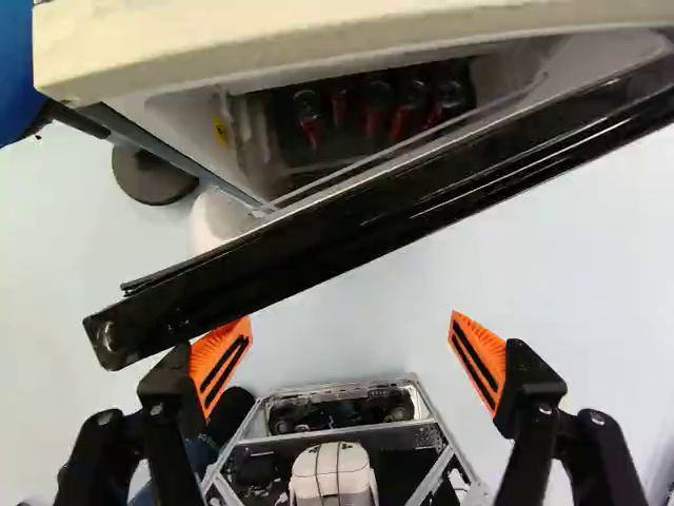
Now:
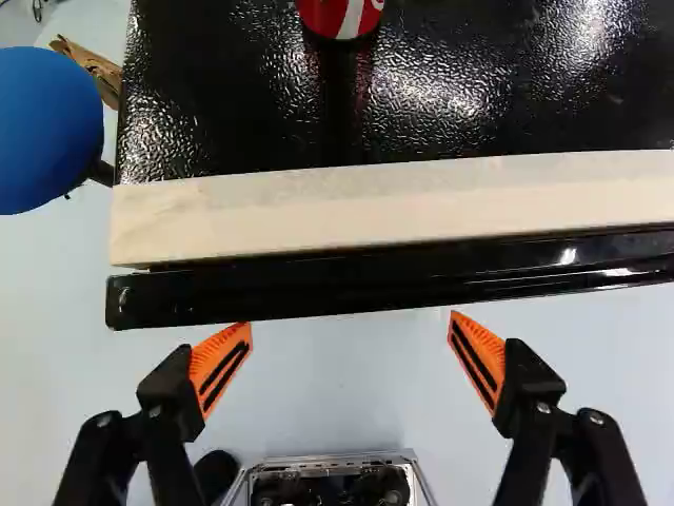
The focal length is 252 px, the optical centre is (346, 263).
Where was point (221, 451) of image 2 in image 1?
[237, 388]
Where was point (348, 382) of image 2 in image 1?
[350, 317]
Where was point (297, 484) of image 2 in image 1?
[309, 408]
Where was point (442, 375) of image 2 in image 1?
[442, 304]
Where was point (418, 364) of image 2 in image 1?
[418, 295]
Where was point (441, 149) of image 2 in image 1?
out of view
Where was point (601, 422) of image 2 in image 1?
on the gripper
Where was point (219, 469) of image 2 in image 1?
[236, 403]
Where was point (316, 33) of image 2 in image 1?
out of view
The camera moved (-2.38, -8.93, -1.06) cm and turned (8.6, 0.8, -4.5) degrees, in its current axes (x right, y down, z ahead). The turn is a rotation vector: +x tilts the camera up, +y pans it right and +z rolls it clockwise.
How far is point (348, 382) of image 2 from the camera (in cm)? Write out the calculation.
In image 1: (350, 317)
Lens distortion: small
With the camera's turn undone = (350, 317) rotated by (-8.6, -0.8, 4.5) degrees = (341, 358)
Parallax in y = 358 - 382 = -24 px
Pixels from centre = 358 - 263 = 95 px
Depth = (focal length * move down - pixels from centre * move ahead) / parallax = (252 * (-8.93) - 95 * (-1.06)) / (-24) = (-2250.36 - (-100.7)) / (-24) = -2149.66 / (-24) = 89.6 cm
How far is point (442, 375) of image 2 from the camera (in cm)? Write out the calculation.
In image 1: (442, 304)
Lens distortion: small
With the camera's turn undone = (442, 304) rotated by (-8.6, -0.8, 4.5) degrees = (437, 351)
Parallax in y = 351 - 375 = -24 px
Pixels from centre = 351 - 263 = 88 px
Depth = (focal length * move down - pixels from centre * move ahead) / parallax = (252 * (-8.93) - 88 * (-1.06)) / (-24) = (-2250.36 - (-93.28)) / (-24) = -2157.08 / (-24) = 89.9 cm
